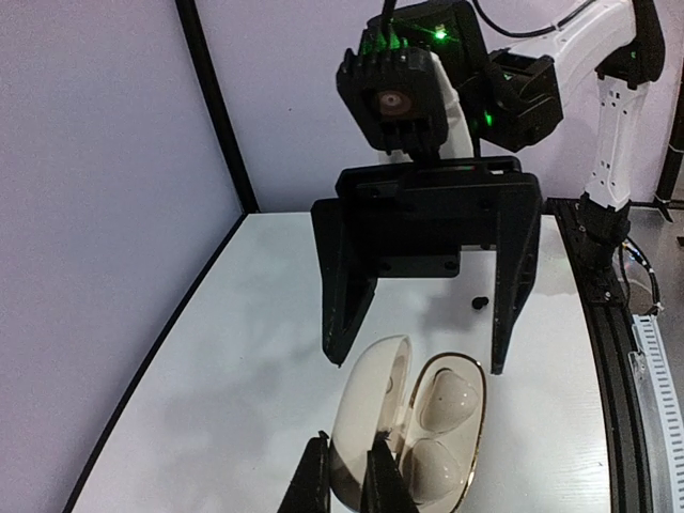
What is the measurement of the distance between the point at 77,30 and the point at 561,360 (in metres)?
0.871

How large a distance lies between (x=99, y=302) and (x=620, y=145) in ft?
2.611

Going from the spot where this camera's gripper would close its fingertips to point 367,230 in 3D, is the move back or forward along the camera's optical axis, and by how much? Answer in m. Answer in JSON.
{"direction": "forward", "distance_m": 0.113}

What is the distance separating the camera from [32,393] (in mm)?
372

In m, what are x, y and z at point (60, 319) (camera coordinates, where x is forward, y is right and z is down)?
(0.431, -0.401, 0.089)

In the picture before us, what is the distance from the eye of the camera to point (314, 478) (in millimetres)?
71

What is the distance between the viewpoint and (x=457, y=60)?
19.9 centimetres

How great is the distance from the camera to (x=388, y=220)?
19.6 centimetres

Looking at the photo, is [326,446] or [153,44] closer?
[326,446]

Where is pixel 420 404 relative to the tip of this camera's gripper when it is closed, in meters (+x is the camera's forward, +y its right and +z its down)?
(0.007, 0.023, -0.011)

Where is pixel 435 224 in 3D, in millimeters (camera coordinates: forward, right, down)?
(190, 54, -18)

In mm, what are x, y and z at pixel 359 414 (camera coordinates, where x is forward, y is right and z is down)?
(91, 7, 41)

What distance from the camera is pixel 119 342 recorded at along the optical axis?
1.784 feet

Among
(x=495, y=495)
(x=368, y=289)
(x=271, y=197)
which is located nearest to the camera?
(x=368, y=289)

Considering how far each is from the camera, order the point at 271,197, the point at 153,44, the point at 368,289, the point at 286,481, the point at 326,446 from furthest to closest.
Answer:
the point at 271,197 > the point at 153,44 > the point at 286,481 > the point at 368,289 > the point at 326,446

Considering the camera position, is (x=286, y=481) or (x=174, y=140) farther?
(x=174, y=140)

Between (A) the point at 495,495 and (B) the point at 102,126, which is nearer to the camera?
(A) the point at 495,495

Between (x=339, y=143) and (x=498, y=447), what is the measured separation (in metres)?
0.643

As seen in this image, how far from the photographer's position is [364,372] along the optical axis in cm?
10.0

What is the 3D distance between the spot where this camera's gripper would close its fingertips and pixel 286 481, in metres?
0.373

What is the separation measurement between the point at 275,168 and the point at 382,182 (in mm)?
698

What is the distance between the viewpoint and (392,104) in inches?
5.26

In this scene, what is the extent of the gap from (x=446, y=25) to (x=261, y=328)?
516 mm

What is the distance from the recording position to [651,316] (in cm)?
42.4

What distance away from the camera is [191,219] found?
729 mm

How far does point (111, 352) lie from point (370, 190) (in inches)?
21.69

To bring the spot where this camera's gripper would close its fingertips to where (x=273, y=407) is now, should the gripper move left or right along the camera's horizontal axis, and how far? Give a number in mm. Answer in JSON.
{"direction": "left", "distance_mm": 86}
